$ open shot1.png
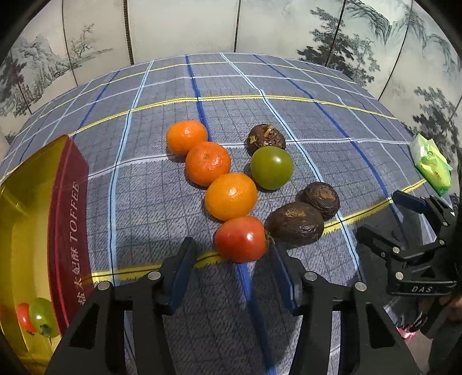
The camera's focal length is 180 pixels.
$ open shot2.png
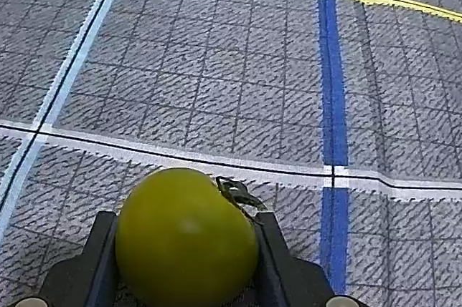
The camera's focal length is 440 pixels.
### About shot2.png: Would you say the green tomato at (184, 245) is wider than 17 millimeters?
Yes

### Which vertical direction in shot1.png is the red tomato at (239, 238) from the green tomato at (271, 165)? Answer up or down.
Down

